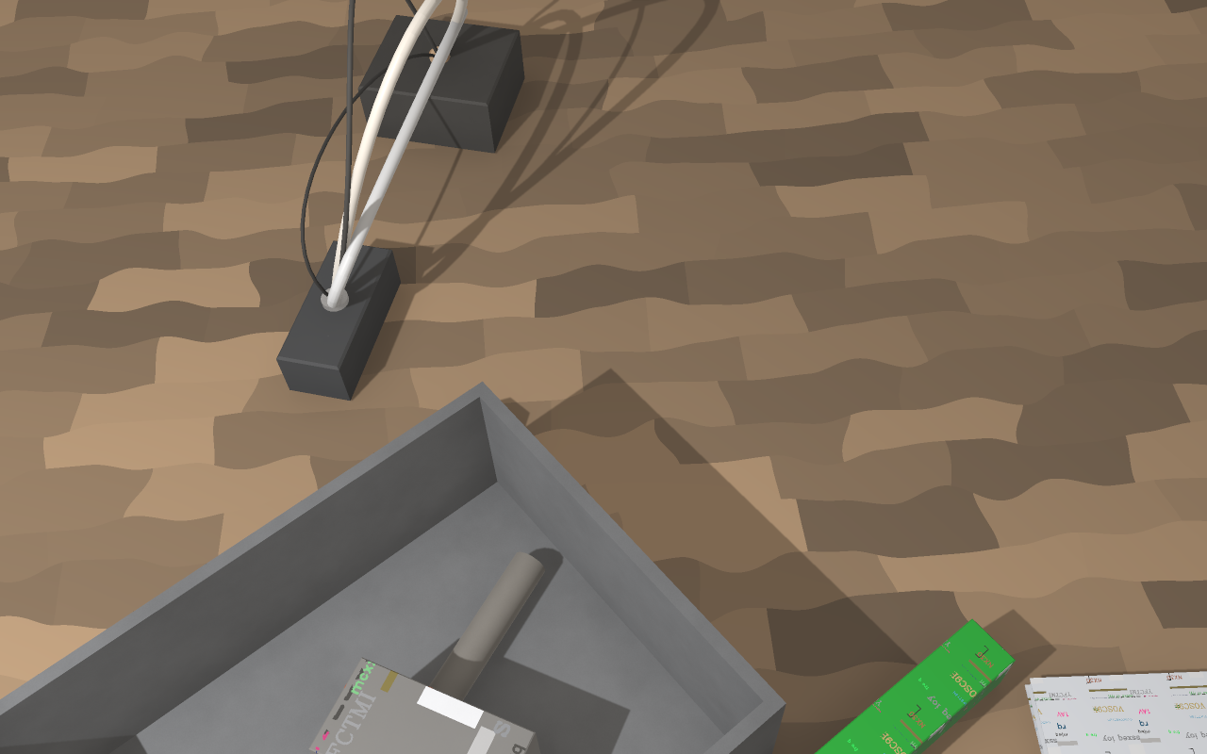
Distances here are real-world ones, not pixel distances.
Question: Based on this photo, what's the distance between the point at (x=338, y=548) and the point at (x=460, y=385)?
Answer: 198 millimetres.

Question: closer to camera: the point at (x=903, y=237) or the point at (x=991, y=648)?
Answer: The point at (x=991, y=648).

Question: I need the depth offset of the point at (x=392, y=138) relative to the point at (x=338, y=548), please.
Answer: 315 millimetres.

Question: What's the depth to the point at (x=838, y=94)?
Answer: 1144 millimetres.

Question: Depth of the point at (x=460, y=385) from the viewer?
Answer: 957 millimetres.

